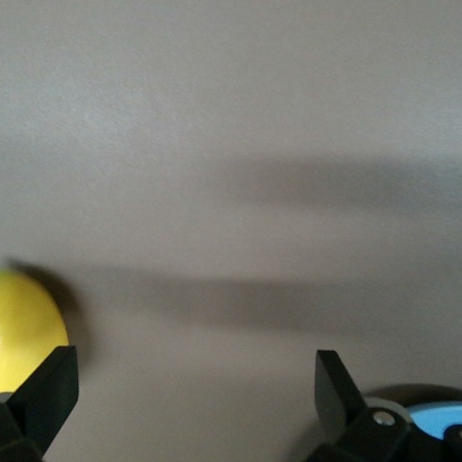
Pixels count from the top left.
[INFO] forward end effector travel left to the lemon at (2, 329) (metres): 0.02
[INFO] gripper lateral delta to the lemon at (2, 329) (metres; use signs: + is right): -0.09
